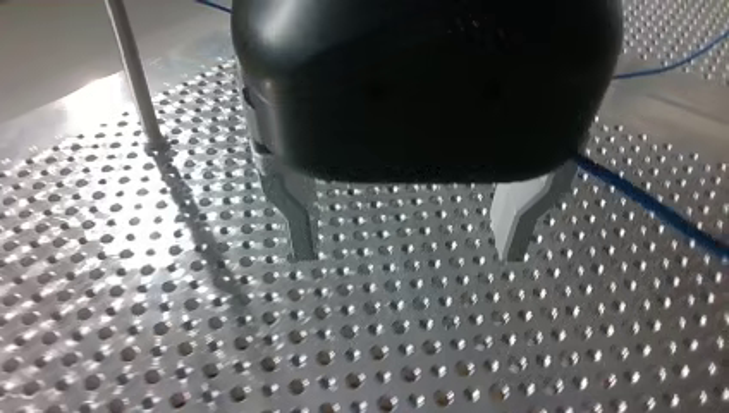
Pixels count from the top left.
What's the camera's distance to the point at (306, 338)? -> Its depth is about 28.0 cm.
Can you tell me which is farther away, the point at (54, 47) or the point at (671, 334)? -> The point at (54, 47) lies farther out.
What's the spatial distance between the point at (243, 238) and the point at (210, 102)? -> The distance is about 16.6 cm.
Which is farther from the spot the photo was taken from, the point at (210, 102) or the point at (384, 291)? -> the point at (210, 102)
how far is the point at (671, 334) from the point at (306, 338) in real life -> Roughly 20.0 cm.
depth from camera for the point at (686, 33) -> That's 56.1 cm.
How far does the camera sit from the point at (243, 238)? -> I'd estimate 33.0 cm.
